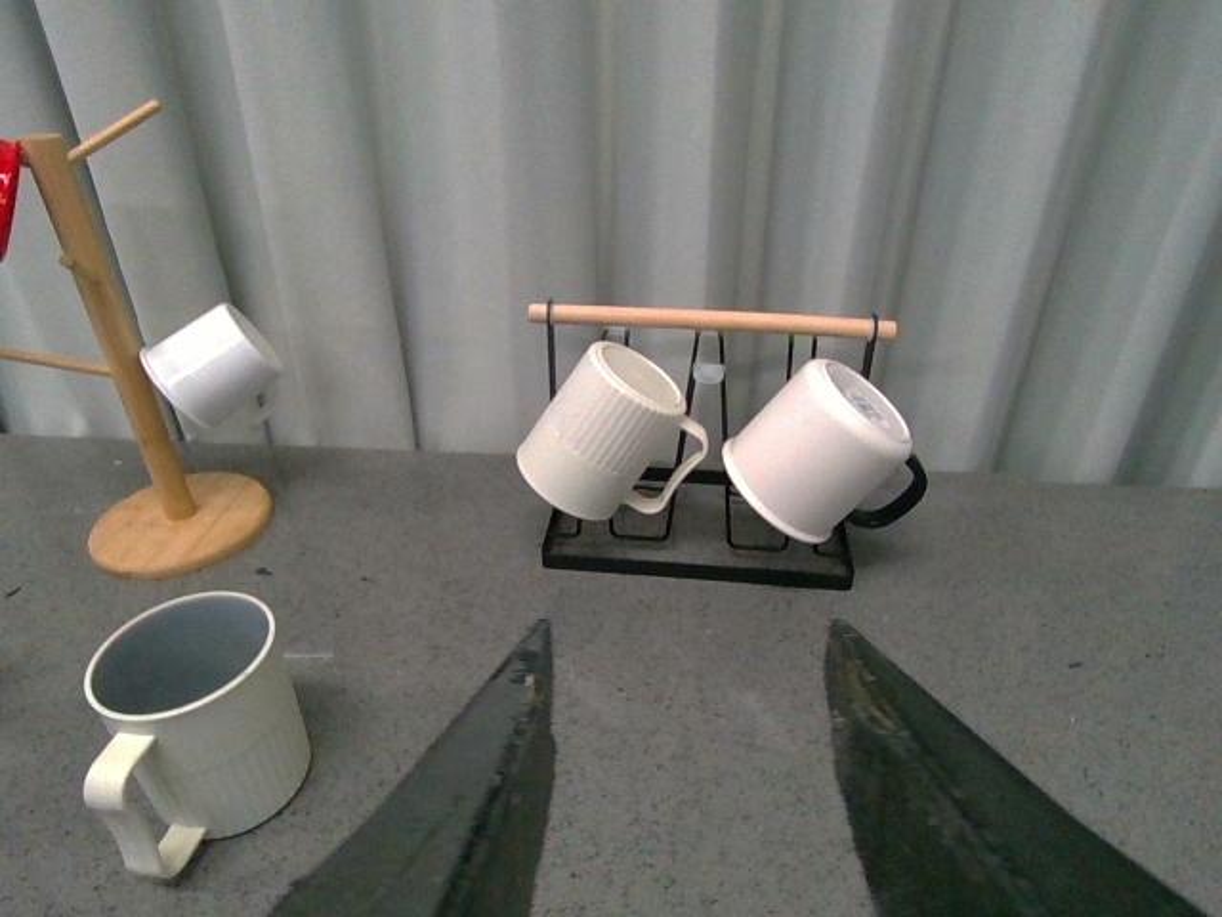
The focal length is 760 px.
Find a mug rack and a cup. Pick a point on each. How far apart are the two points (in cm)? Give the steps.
Mug rack: at (707, 535), depth ≈ 59.3 cm
Cup: at (176, 740), depth ≈ 32.8 cm
Gap in the image plane ≈ 27.2 cm
Depth gap = 59.3 − 32.8 = 26.5 cm
Straight-line distance = √(gap in the image plane² + depth gap²) = √(27.2² + 26.5²) = 38.0 cm
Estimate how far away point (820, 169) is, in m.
0.583
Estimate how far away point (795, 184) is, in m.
0.602
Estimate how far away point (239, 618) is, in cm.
38.9
